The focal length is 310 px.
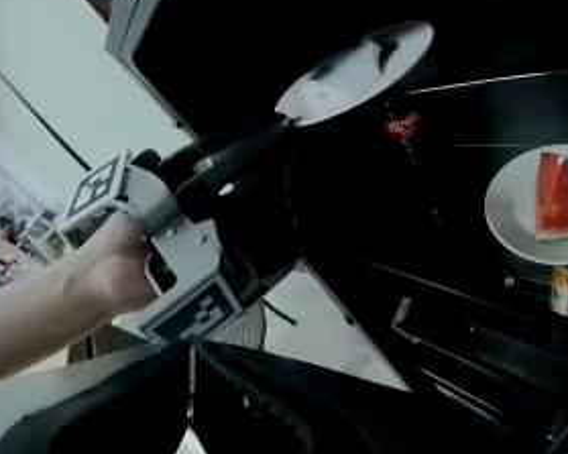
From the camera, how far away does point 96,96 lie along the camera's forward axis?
1.102m

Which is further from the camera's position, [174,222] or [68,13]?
[68,13]

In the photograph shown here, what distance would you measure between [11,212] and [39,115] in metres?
3.005

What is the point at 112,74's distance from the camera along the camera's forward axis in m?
0.932

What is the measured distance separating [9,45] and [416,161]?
6.608ft

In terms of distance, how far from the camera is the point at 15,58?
115.1 cm

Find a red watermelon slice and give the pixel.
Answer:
(558, 202)

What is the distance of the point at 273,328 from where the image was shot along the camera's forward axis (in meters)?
1.391

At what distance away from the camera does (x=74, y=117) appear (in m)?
1.372

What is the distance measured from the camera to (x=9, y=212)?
334.8 cm

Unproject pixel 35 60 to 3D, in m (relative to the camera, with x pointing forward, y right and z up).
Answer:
(1.085, -1.229, 0.865)

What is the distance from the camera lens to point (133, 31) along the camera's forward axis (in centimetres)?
18.0

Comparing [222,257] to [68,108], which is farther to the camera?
[68,108]

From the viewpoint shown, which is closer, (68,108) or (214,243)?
(214,243)

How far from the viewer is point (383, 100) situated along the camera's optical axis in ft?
1.261

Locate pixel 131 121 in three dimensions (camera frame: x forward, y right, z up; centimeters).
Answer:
(113.7, -63.2, 45.2)

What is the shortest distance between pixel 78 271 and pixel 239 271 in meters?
0.105

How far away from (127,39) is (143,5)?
0.061 m
